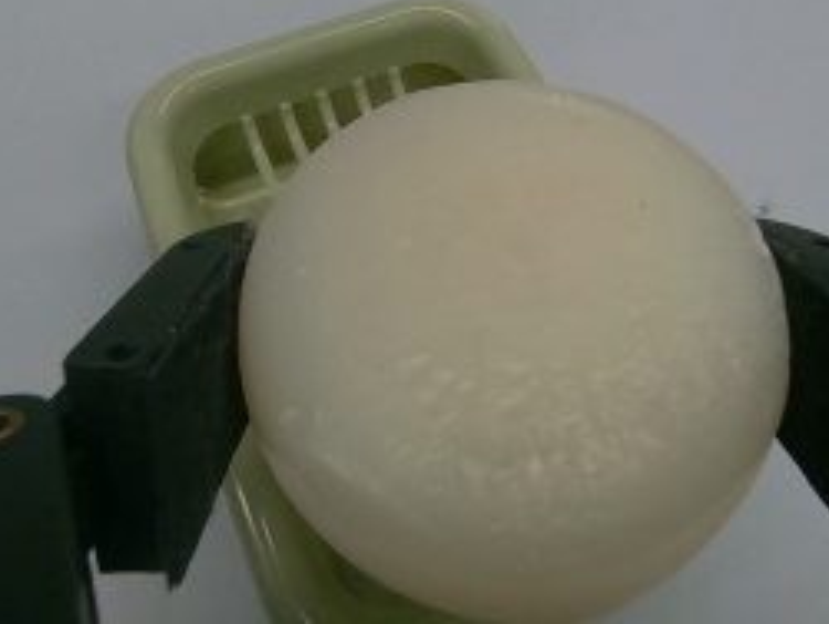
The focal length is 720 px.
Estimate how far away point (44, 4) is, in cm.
19.8
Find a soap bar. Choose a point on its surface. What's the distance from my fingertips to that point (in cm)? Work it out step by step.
Where the fingertips would meet: at (486, 274), depth ≈ 11.4 cm
Soap bar: at (515, 313), depth ≈ 7.4 cm
Ahead = object depth - fingertip depth = 7.4 - 11.4 = -4.0 cm
Right of the fingertips ≈ 0.0 cm
Down from the fingertips ≈ 0.2 cm
Straight-line distance = sqrt(ahead^2 + right^2 + down^2) = sqrt((-4.0)^2 + 0.0^2 + 0.2^2) = 4.0 cm
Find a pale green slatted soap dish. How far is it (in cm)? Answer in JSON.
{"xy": [237, 117], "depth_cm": 15.6}
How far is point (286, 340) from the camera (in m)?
0.077
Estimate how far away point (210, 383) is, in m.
0.078
